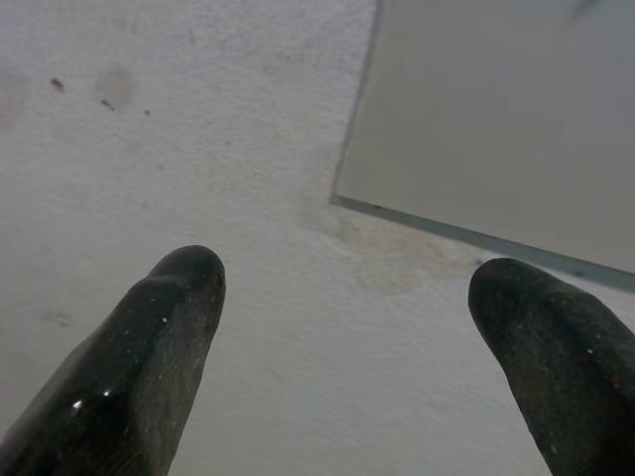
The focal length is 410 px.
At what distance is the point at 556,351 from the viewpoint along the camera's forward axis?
7.1 cm

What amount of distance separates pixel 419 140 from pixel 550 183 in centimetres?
7.2

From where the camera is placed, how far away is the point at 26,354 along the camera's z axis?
35.4cm

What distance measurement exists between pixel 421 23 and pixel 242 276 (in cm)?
18.4

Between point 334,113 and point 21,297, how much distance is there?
0.978 ft

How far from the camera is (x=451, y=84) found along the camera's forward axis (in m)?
0.203

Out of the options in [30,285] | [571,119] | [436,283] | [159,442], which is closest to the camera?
[159,442]

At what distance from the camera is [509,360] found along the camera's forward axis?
8.7 centimetres

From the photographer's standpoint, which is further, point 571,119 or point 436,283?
point 436,283

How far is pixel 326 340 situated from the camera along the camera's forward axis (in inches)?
11.04

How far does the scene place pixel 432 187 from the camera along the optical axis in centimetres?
22.4

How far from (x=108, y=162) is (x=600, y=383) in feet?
0.927

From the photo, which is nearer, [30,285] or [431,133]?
[431,133]

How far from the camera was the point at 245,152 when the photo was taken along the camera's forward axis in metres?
0.241

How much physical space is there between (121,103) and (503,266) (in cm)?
24.2

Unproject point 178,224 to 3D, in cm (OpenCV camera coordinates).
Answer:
(-9.7, -1.0, 27.0)

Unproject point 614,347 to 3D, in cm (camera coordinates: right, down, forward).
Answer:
(4.6, 1.7, 6.4)

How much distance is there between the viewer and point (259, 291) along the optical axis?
0.908 feet

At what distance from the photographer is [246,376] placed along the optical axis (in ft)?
1.014

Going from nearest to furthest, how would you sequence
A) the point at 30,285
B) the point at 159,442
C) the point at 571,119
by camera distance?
1. the point at 159,442
2. the point at 571,119
3. the point at 30,285

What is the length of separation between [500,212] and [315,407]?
19.5 centimetres

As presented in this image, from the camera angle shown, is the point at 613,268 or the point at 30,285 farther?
the point at 30,285

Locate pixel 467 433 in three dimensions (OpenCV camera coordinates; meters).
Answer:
(0.103, 0.138, 0.285)
